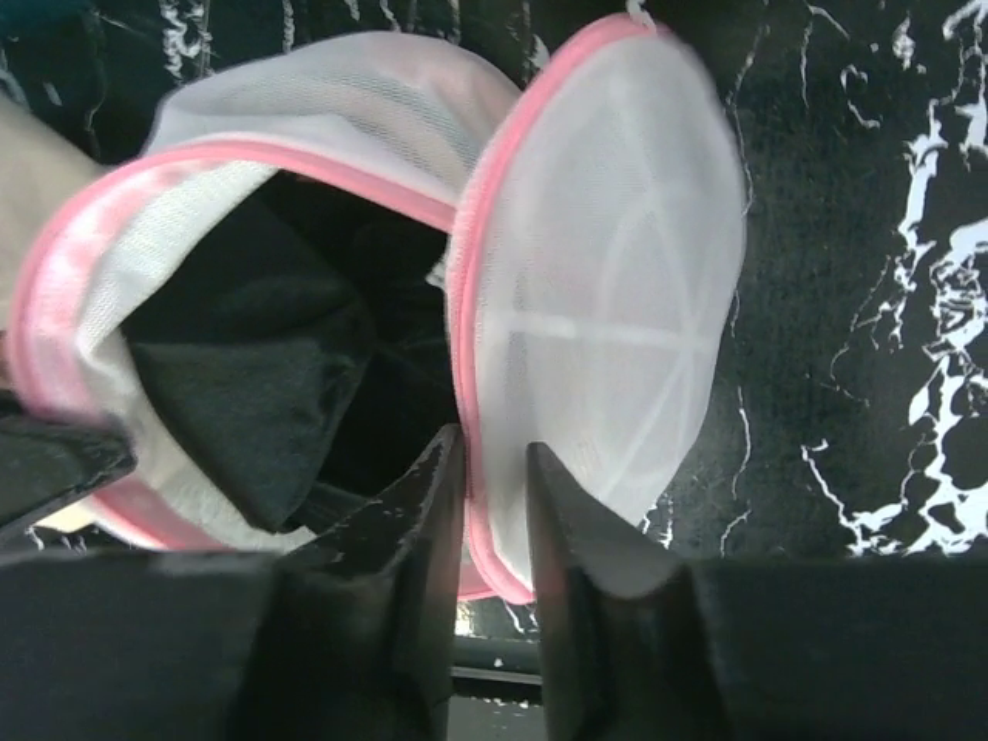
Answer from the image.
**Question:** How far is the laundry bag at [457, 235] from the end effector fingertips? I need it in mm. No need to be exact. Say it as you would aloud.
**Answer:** fifty-four millimetres

